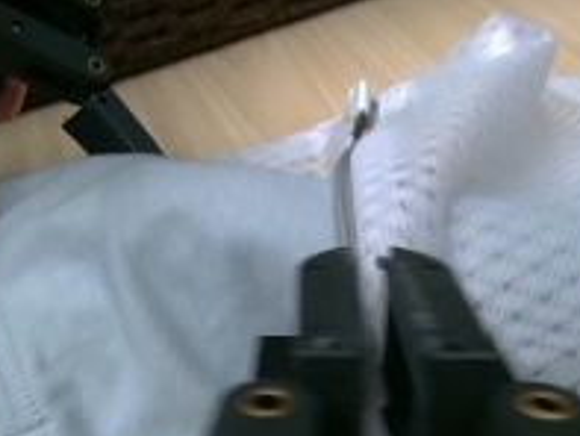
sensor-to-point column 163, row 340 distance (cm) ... 13.4
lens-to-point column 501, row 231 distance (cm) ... 13.1
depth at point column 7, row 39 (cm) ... 18.2
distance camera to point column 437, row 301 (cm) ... 8.5
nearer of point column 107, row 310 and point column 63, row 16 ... point column 107, row 310
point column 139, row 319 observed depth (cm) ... 13.7
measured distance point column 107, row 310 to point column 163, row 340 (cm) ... 1.6
